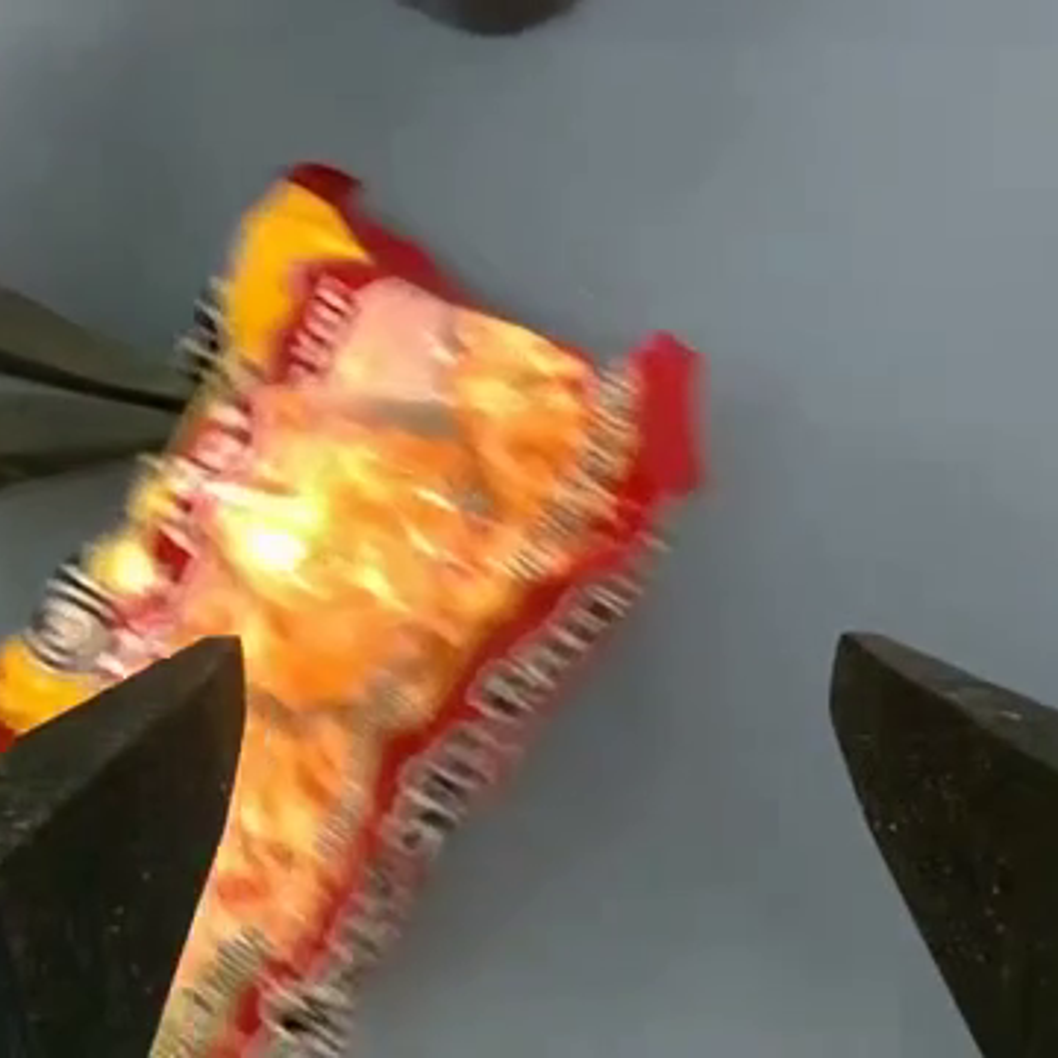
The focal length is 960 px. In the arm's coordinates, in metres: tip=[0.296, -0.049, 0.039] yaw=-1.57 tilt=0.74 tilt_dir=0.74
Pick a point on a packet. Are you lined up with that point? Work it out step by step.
Packet: at (392, 559)
Going straight down, the gripper lands at: (689, 685)
Gap right in the image ≈ -0.024 m
Gap up in the image ≈ 0.016 m
Image right, in the arm's axes = (cos(yaw), sin(yaw)) = (cos(-1.57), sin(-1.57)) = (0.001, -1.000)
Image up, in the arm's axes = (-sin(yaw), cos(yaw)) = (1.000, 0.001)
Move = gap right × image right + gap up × image up = -0.024 × (0.001, -1.000) + 0.016 × (1.000, 0.001) = (0.016, 0.024) m
Target = tip + move = (0.296, -0.049) + (0.016, 0.024) = (0.312, -0.025) m
Length of the move = √(0.016² + 0.024²) = 0.029 m
Lined up (within 0.02 m)? 0.029 ≥ 0.02, so no
